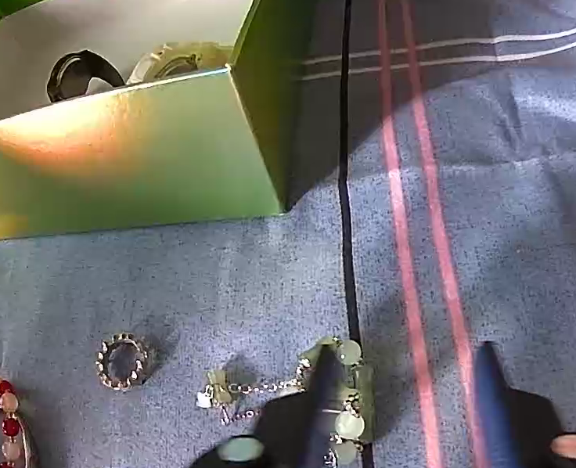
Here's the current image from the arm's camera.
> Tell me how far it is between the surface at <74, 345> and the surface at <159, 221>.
0.063 m
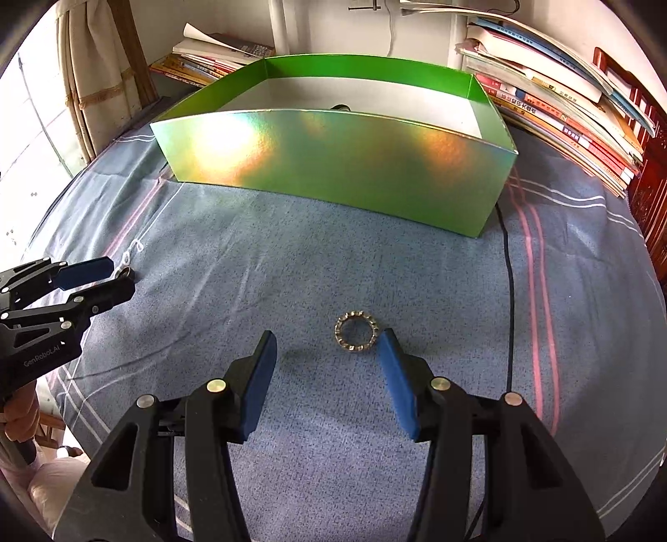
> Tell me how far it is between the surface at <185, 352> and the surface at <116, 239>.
0.158 m
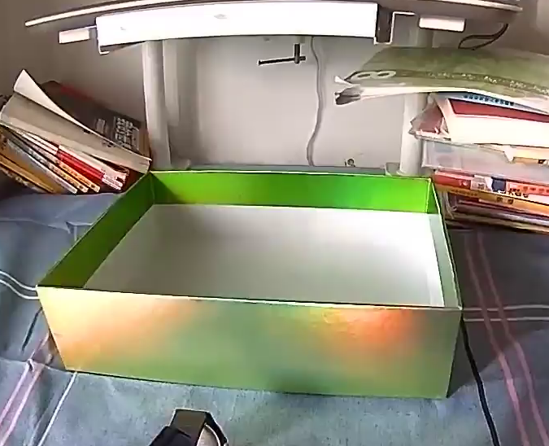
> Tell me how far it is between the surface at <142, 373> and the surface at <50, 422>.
0.075 m
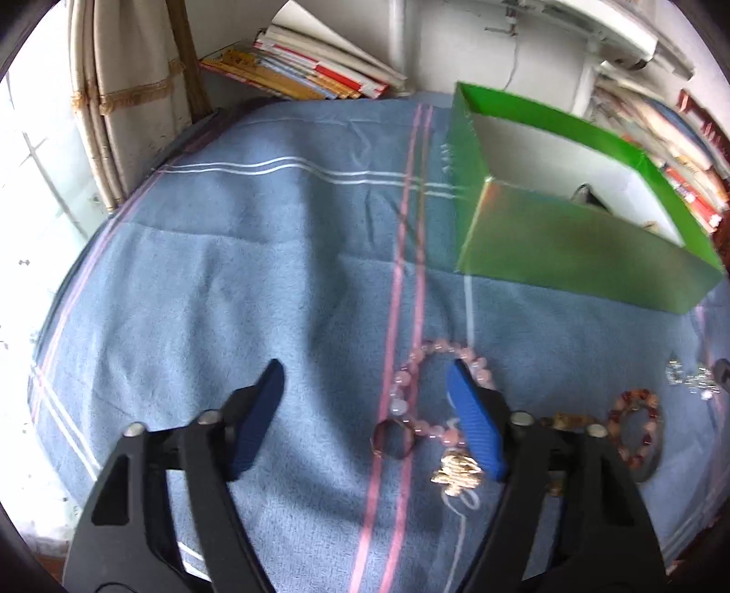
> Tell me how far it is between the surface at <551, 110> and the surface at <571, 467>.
0.322 m
